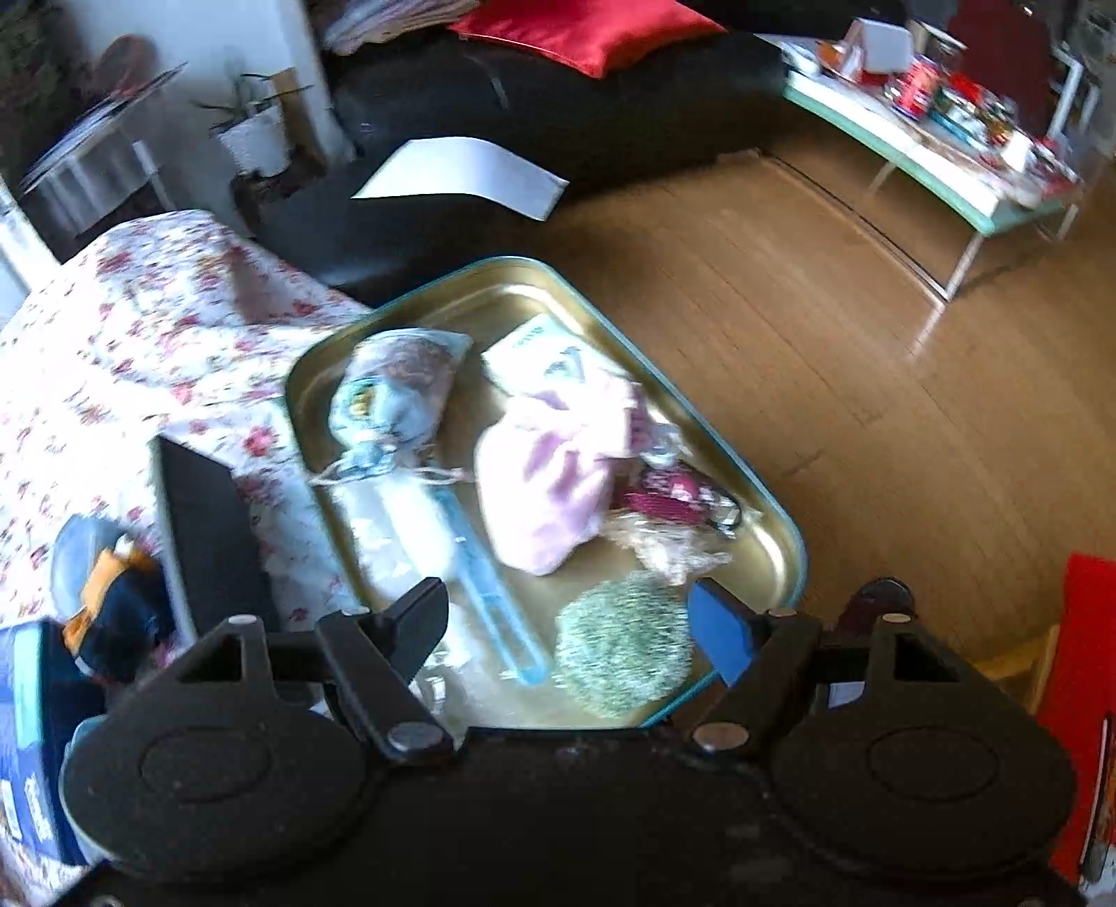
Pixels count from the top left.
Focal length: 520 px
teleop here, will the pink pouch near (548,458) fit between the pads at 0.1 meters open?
Yes.
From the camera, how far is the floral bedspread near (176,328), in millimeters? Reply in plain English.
The floral bedspread near (176,328) is at a depth of 341 millimeters.
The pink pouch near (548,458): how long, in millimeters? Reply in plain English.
The estimate for the length of the pink pouch near (548,458) is 100 millimeters.
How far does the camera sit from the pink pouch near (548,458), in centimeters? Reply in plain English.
Along the camera's viewing axis, the pink pouch near (548,458) is 21.8 centimeters out.
